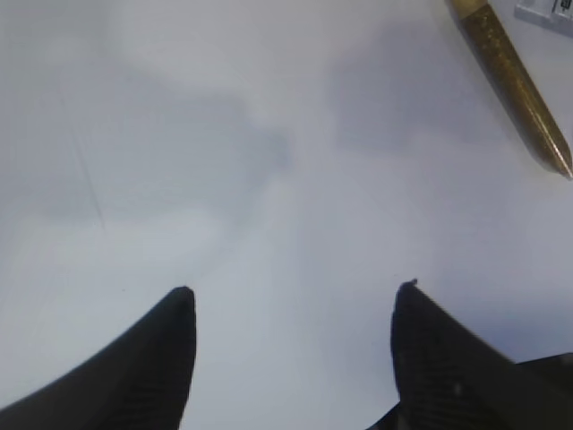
need to line the fingers up with the gold tube, which way, left or right? Tell me briefly.
Answer:
I'd say right.
Robot, how far up or down in your own frame do you need to shift to line up with the gold tube, in mm? Tell me briefly.
Answer:
Go 37 mm up.
The gold tube is how far from the camera, in mm? Tell me briefly.
Answer:
The gold tube sits about 221 mm away.
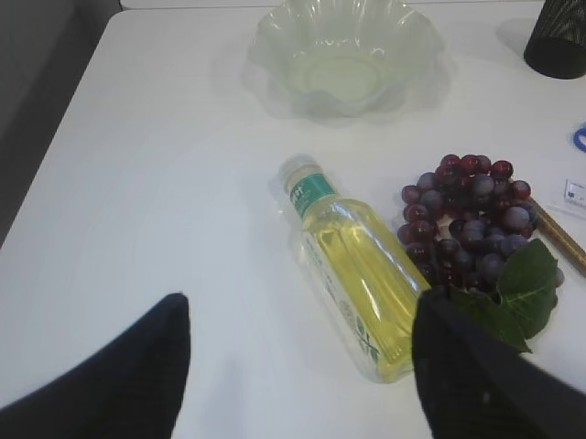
need to line the fingers up with the bottle, which way, left or right? Tell me briefly.
Answer:
I'd say right.
The bottle is how far from the camera, in mm? Tell me briefly.
Answer:
The bottle sits about 321 mm away.
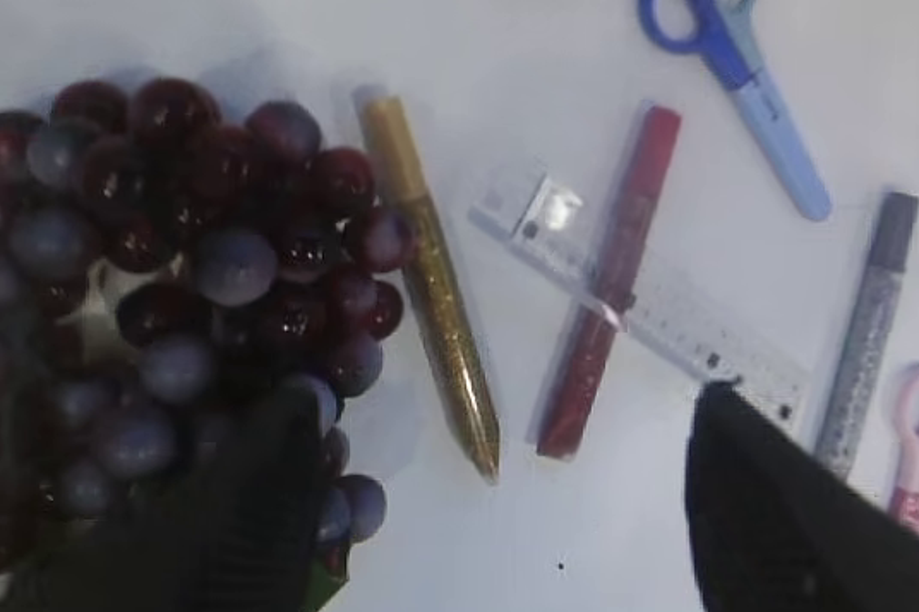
need to line the fingers up with the gold tube, which way, left or right? Tell me briefly.
Answer:
I'd say left.
The gold tube is how far from the camera, in mm? Tell me briefly.
Answer:
The gold tube sits about 262 mm away.
